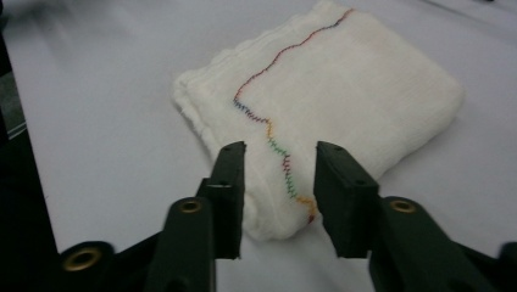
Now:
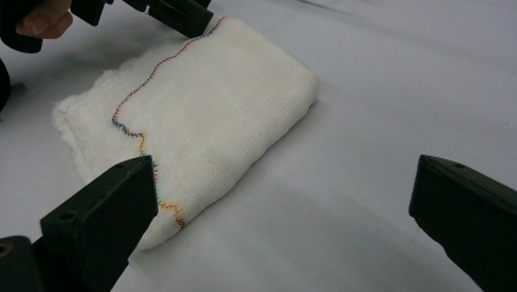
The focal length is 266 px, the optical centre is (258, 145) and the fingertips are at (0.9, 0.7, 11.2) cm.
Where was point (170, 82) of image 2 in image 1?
[296, 71]
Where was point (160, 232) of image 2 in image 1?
[295, 225]
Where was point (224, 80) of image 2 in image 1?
[358, 79]
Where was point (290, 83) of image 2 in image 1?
[436, 94]
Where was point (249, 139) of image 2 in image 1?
[389, 145]
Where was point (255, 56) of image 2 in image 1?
[391, 58]
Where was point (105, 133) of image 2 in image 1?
[228, 112]
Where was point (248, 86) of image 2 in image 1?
[385, 90]
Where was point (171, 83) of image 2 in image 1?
[298, 72]
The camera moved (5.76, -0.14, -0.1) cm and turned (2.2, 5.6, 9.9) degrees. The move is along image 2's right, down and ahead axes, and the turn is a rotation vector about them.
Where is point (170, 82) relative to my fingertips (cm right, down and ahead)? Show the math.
In image 1: (296, 71)
Lens distortion: small
Corrected for the turn = (296, 71) rotated by (-2.2, -5.6, -9.9) degrees = (257, 79)
Shift in x = 257 - 170 = 87 px
Pixels from centre = 257 - 258 = -1 px
Depth = (focal length × move right - pixels from centre × move ahead) / shift = (266 × 5.76 - (-1) × (-0.1)) / 87 = (1532.16 - 0.1) / 87 = 1532.06 / 87 = 17.6 cm
Right of the camera = (x - centre x) × depth / focal length = (170 - 258) × 17.6 / 266 = -5.8 cm
Down from the camera = (y - centre y) × depth / focal length = (82 - 145) × 17.6 / 266 = -4.2 cm
Offset = (right, down, depth) - fingertips = (-5.8, -4.2, 17.6) - (0.9, 0.7, 11.2) = (-6.7, -4.9, 6.4) cm
Between the fingers? no
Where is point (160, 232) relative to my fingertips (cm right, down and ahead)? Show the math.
In image 1: (295, 225)
Lens distortion: small
Corrected for the turn = (295, 225) rotated by (-2.2, -5.6, -9.9) degrees = (283, 230)
Shift in x = 283 - 160 = 123 px
Pixels from centre = 283 - 258 = 25 px
Depth = (focal length × move right - pixels from centre × move ahead) / shift = (266 × 5.76 - 25 × (-0.1)) / 123 = (1532.16 - (-2.5)) / 123 = 1534.66 / 123 = 12.5 cm
Right of the camera = (x - centre x) × depth / focal length = (160 - 258) × 12.5 / 266 = -4.6 cm
Down from the camera = (y - centre y) × depth / focal length = (232 - 145) × 12.5 / 266 = 4.1 cm
Offset = (right, down, depth) - fingertips = (-4.6, 4.1, 12.5) - (0.9, 0.7, 11.2) = (-5.5, 3.4, 1.3) cm
Between the fingers? no
